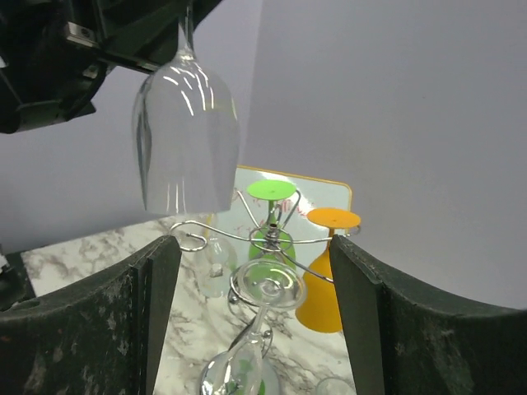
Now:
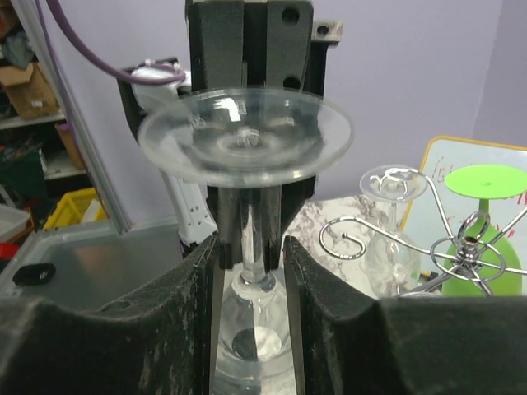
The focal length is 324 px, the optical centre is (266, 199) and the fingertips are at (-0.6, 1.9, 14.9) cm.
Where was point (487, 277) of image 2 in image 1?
[284, 248]
